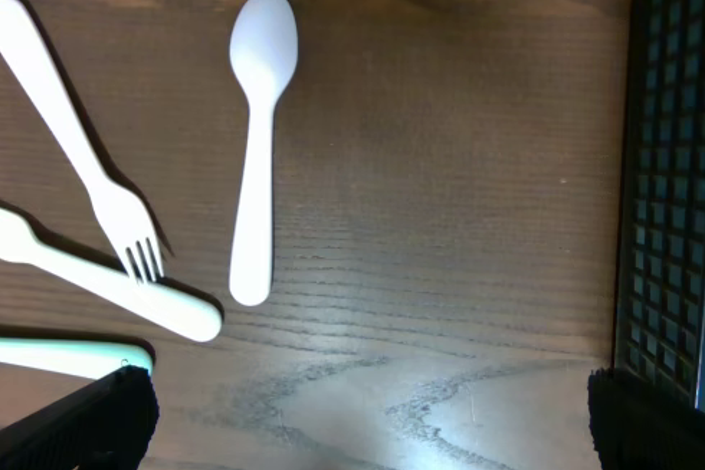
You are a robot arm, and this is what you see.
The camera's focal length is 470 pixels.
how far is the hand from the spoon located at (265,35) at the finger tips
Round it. 19 cm
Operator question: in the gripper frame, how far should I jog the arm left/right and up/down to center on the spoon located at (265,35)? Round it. left: 5 cm; up: 6 cm
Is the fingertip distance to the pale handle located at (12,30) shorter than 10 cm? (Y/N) N
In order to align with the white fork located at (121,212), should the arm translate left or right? left
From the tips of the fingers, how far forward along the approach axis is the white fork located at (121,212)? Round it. 15 cm
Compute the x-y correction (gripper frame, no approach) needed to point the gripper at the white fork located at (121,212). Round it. left: 13 cm; down: 3 cm
